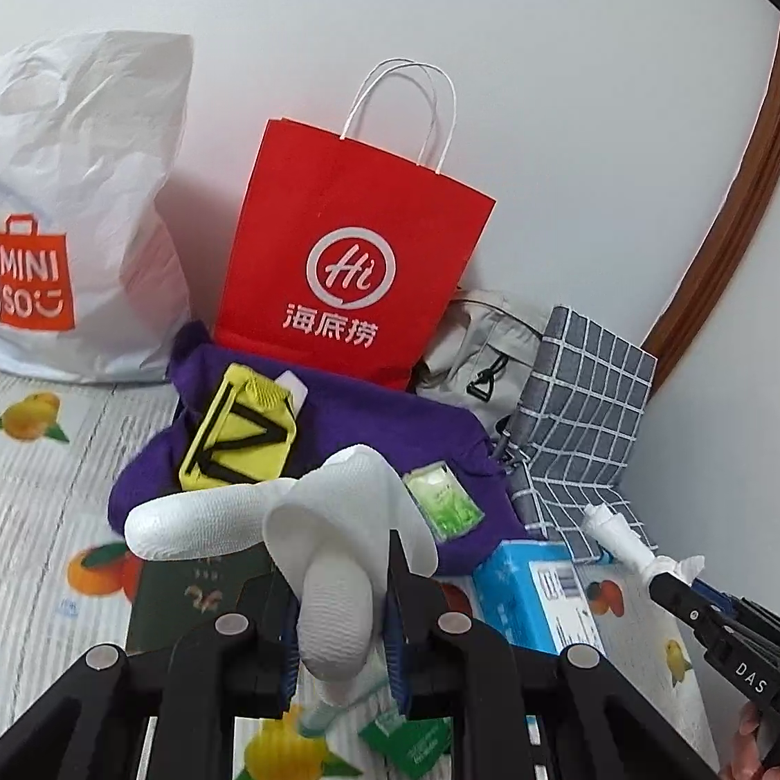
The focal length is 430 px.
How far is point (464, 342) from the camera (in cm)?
47.8
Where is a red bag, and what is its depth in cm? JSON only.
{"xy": [352, 248], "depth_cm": 37.0}
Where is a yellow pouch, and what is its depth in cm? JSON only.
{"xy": [244, 436], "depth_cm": 31.9}
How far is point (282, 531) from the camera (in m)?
0.091
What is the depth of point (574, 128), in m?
0.379
